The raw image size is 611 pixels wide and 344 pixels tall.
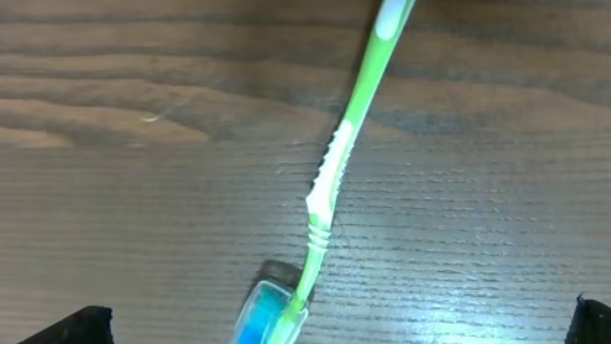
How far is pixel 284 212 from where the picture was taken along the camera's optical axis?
0.191 metres

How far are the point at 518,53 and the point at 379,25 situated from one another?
0.050 metres

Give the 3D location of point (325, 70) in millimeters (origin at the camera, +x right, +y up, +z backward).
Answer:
(8, 38, -176)

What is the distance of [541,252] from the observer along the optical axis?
0.574 feet

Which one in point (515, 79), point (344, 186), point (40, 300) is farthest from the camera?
point (40, 300)

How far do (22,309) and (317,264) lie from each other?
5.65 inches

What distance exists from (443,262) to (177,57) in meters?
0.130

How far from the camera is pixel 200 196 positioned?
0.197m

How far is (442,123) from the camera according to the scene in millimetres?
172

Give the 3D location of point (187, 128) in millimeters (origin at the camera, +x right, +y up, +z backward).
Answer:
(-46, 18, -191)

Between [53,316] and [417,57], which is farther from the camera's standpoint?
[53,316]

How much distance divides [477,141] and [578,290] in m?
0.070

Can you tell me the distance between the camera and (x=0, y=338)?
23.2 centimetres

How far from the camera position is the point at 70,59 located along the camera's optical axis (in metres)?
0.194

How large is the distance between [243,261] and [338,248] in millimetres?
40

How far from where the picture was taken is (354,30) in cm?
17.0

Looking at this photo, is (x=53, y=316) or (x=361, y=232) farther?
(x=53, y=316)

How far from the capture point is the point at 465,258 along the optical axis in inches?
7.12

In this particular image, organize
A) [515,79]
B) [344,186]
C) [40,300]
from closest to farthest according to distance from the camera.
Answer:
[515,79] < [344,186] < [40,300]

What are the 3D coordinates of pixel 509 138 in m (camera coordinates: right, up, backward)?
(0.074, 0.012, -0.168)

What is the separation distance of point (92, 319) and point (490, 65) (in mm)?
144

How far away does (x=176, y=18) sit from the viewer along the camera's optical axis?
0.598ft

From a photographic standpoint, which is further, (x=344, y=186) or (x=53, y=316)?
(x=53, y=316)
